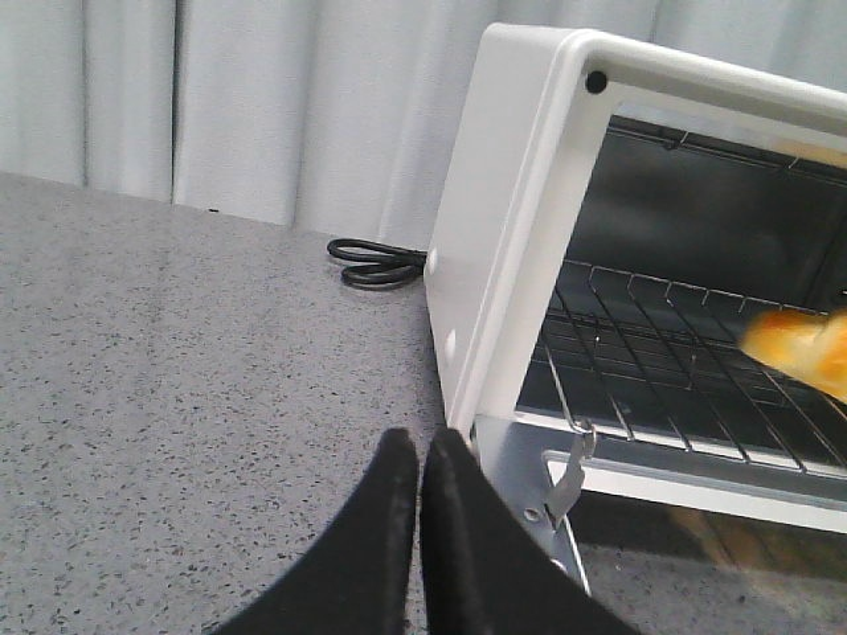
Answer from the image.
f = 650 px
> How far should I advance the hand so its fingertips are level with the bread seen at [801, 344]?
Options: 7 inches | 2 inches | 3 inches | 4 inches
7 inches
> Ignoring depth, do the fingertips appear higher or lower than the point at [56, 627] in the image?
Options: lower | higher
higher
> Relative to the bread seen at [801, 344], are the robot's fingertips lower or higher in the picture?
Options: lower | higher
lower
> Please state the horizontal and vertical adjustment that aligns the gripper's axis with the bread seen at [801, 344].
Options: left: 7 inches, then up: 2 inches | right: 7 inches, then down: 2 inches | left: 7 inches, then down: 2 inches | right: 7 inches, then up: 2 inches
right: 7 inches, then down: 2 inches
